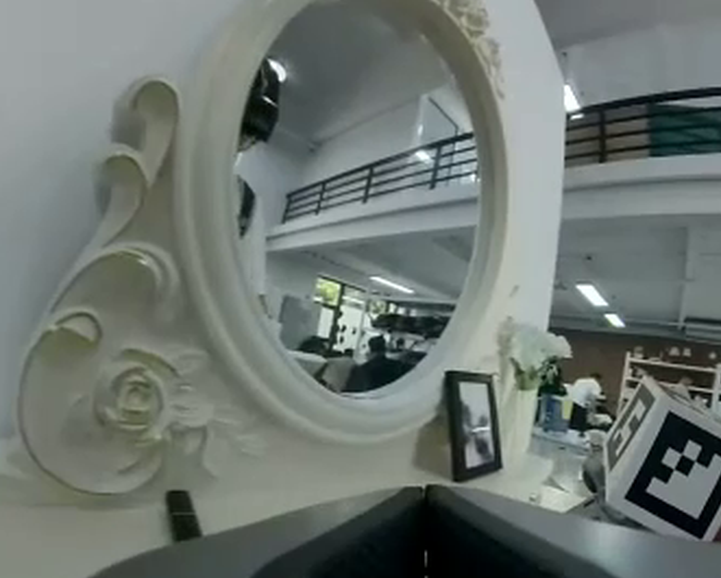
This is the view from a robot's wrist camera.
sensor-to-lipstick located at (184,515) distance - 0.200 m
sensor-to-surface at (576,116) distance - 2.950 m
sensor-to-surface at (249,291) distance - 0.279 m
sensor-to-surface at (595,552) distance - 0.046 m
